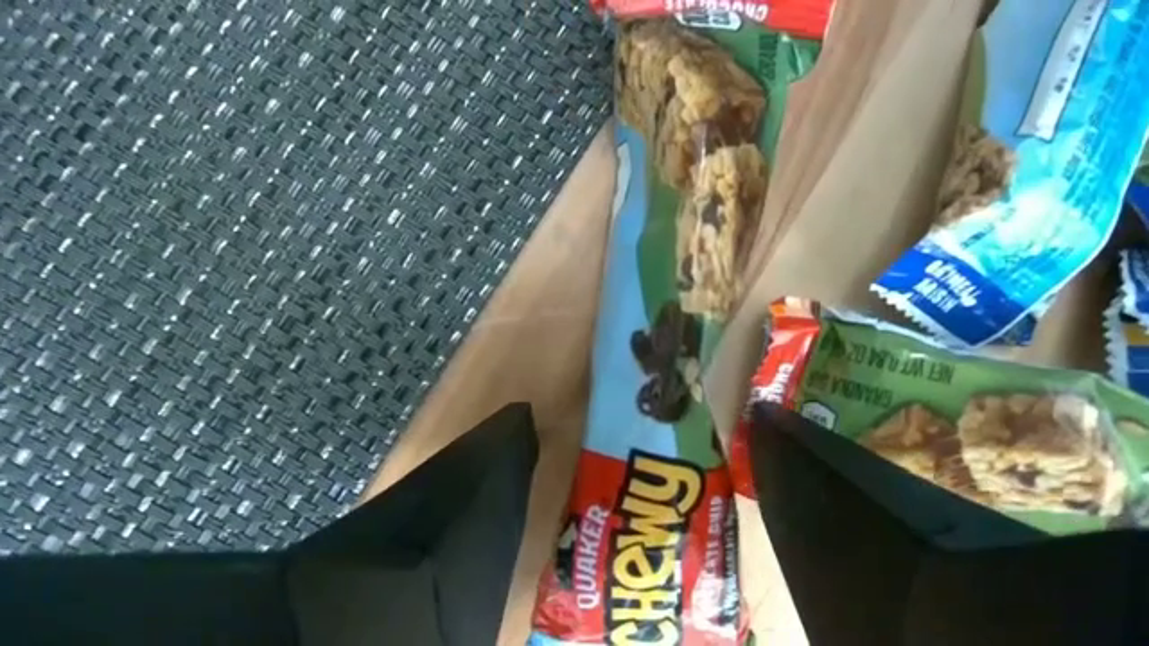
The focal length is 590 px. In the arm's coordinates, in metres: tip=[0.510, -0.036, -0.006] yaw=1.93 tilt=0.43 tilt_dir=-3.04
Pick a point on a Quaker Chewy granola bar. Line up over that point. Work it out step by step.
Quaker Chewy granola bar: at (663, 341)
Going straight down, the gripper lands at: (637, 423)
Error right in the image ≈ 0.000 m
Error up in the image ≈ 0.015 m
Image right, in the arm's axes = (cos(yaw), sin(yaw)) = (cos(1.93), sin(1.93)) = (-0.352, 0.936)
Image up, in the arm's axes = (-sin(yaw), cos(yaw)) = (-0.936, -0.352)
Move = error right · image right + error up · image up = 0.000 · (-0.352, 0.936) + 0.015 · (-0.936, -0.352) = (-0.014, -0.005) m
Target = tip + move = (0.510, -0.036) + (-0.014, -0.005) = (0.496, -0.041) m
Distance to move = √((-0.014)² + (-0.005)²) = 0.015 m
Lined up to begin with (within 0.02 m)? 0.015 < 0.02, so yes
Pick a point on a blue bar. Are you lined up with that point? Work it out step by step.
Blue bar: at (1006, 234)
Going straight down, the gripper lands at: (637, 423)
Error right in the image ≈ 0.066 m
Error up in the image ≈ 0.035 m
Image right, in the arm's axes = (cos(yaw), sin(yaw)) = (cos(1.93), sin(1.93)) = (-0.352, 0.936)
Image up, in the arm's axes = (-sin(yaw), cos(yaw)) = (-0.936, -0.352)
Move = error right · image right + error up · image up = 0.066 · (-0.352, 0.936) + 0.035 · (-0.936, -0.352) = (-0.056, 0.049) m
Target = tip + move = (0.510, -0.036) + (-0.056, 0.049) = (0.454, 0.013) m
Distance to move = √((-0.056)² + 0.049²) = 0.074 m
Lined up (within 0.02 m)? 0.074 ≥ 0.02, so no
